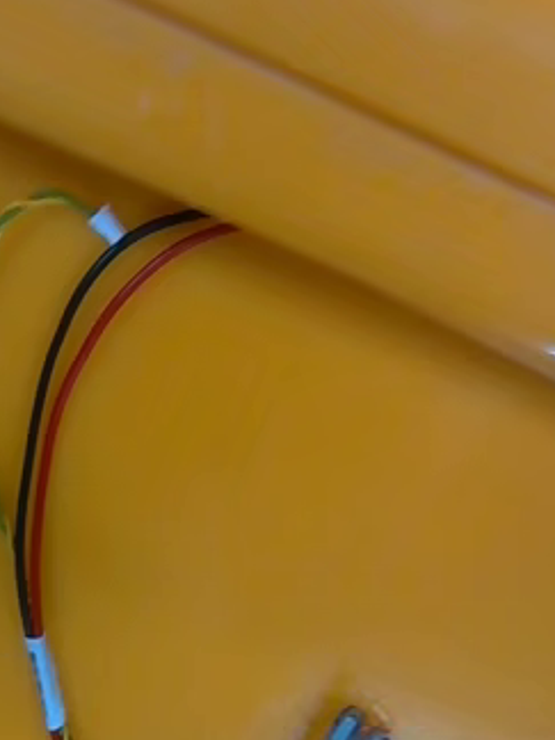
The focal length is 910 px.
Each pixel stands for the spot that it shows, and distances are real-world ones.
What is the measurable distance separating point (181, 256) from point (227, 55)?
0.236 ft

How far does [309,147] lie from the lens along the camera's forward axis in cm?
9.6

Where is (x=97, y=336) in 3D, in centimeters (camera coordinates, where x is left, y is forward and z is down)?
(3.3, 16.6, -0.6)

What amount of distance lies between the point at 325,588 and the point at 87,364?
6.5 centimetres

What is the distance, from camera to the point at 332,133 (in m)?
0.096

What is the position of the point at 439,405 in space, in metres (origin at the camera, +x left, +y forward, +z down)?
(-0.030, 0.171, 0.007)

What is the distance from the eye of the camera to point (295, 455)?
173 millimetres

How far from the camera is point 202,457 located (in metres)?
0.173

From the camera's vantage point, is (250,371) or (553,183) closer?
(553,183)

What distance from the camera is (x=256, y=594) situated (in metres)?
0.181

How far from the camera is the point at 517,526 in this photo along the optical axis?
7.01 inches

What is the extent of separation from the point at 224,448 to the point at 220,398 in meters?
0.010

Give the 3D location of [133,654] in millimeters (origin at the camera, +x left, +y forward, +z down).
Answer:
(31, 185, 60)

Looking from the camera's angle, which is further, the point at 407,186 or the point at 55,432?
the point at 55,432

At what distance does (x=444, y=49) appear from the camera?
0.094 metres

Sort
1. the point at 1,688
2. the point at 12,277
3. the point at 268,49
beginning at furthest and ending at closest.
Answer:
1. the point at 1,688
2. the point at 12,277
3. the point at 268,49

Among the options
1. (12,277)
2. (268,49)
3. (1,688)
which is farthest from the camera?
(1,688)

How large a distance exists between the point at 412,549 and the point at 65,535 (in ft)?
0.229

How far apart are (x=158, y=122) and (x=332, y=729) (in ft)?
0.465

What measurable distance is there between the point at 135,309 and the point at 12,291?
23mm

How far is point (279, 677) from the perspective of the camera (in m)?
0.187

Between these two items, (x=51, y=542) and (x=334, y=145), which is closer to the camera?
(x=334, y=145)

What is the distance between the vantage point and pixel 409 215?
0.098 metres
